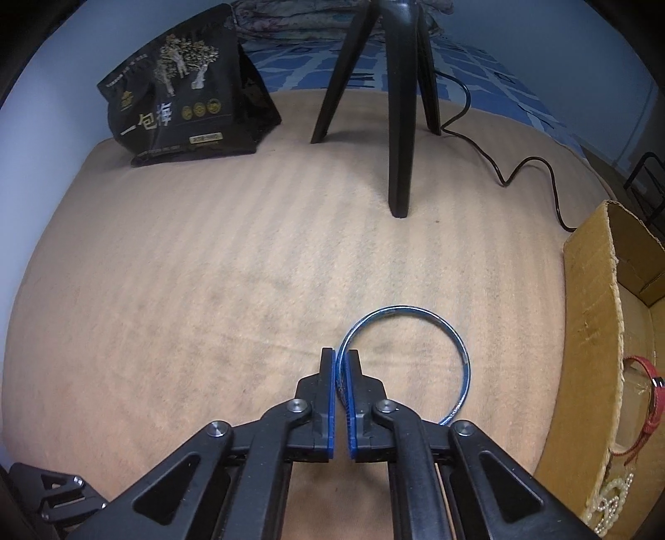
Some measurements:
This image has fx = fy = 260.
[request] What distance is the spot at pixel (522, 330) from the camera at?
A: 18.1cm
B: 38.0cm
C: 12.5cm
D: 26.2cm
[reply] C
[request] distance the spot at pixel (470, 377) and the spot at pixel (522, 330)
A: 4.9cm
B: 10.5cm
[reply] A
[request] For my depth test, please say which of the spot at pixel (438, 126) and the spot at pixel (476, 384) is the farther object.
A: the spot at pixel (476, 384)
B: the spot at pixel (438, 126)
[reply] B
[request] I want to know how far the spot at pixel (353, 250) is from the camera.
A: 40.7cm
B: 15.9cm
C: 25.5cm
D: 65.2cm
[reply] B
[request] What distance is the spot at pixel (378, 252) from the camera at?
A: 32.9cm
B: 15.7cm
C: 3.6cm
D: 7.5cm
[reply] B
[request] From where the camera stands, is the spot at pixel (372, 419) or the spot at pixel (470, 377) closer?
A: the spot at pixel (470, 377)
B: the spot at pixel (372, 419)
[reply] B
